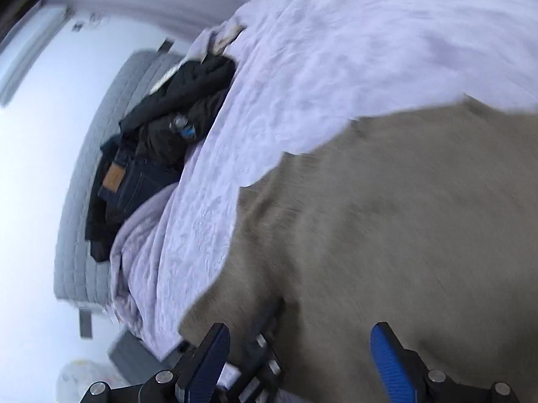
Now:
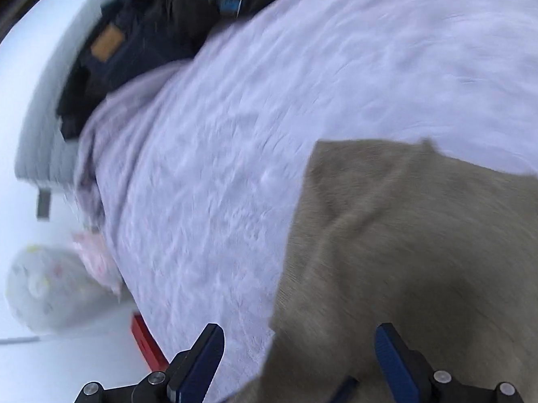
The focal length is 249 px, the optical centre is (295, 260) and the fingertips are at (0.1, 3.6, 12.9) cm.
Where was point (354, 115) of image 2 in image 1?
[261, 167]
